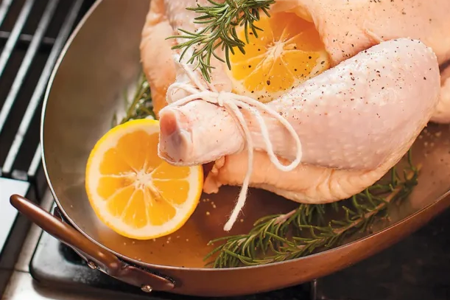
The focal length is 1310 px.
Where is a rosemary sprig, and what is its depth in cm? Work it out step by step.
Position in the image: (314, 225)
Opposite edges: (210, 264), (417, 180)
Apparent span = √((417 − 210)² + (264 − 180)²) = 223 px
Actual span ≈ 12.3 cm
Depth = focal length × actual span ÷ apparent span = 1310 × 12.3 ÷ 223 = 72.3 cm
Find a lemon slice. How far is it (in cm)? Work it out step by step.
Position in the image: (139, 183)
Opposite edges: (100, 138), (177, 229)
Apparent span = √((177 − 100)² + (229 − 138)²) = 119 px
Actual span ≈ 6.4 cm
Depth = focal length × actual span ÷ apparent span = 1310 × 6.4 ÷ 119 = 70.5 cm
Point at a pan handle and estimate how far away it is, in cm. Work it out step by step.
Position in the image: (91, 249)
Opposite edges: (9, 199), (169, 291)
Apparent span = √((169 − 9)² + (291 − 199)²) = 185 px
Actual span ≈ 9.2 cm
Depth = focal length × actual span ÷ apparent span = 1310 × 9.2 ÷ 185 = 65.1 cm
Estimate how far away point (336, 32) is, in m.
0.727
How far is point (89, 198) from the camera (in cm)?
70.3
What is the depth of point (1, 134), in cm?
80.9
